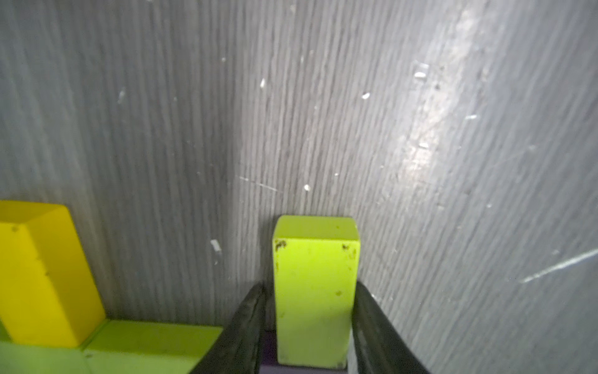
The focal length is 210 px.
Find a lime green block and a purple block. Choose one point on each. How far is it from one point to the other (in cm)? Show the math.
Lime green block: at (314, 243), depth ≈ 6.9 cm
Purple block: at (268, 339), depth ≈ 10.0 cm
Difference across the image ≈ 5.6 cm
Depth difference = 10.0 - 6.9 = 3.1 cm
Total distance = √(difference across the image² + depth difference²) = √(5.6² + 3.1²) = 6.4 cm
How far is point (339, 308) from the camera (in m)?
0.078
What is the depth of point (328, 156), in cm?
7.4
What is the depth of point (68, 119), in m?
0.074
